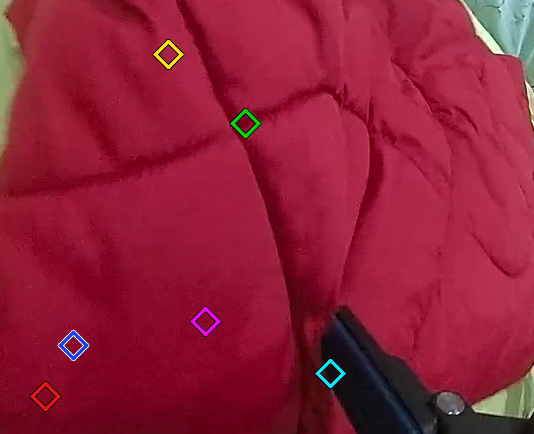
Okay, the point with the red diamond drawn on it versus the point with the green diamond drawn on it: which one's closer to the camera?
The point with the red diamond drawn on it.
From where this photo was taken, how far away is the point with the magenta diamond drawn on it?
10.4 cm.
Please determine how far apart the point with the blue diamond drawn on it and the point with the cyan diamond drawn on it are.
6.5 cm.
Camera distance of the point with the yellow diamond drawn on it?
10.4 cm.
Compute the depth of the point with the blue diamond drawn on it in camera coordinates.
9.4 cm.
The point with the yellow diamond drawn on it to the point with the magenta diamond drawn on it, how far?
6.9 cm.
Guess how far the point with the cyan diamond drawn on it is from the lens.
10.7 cm.
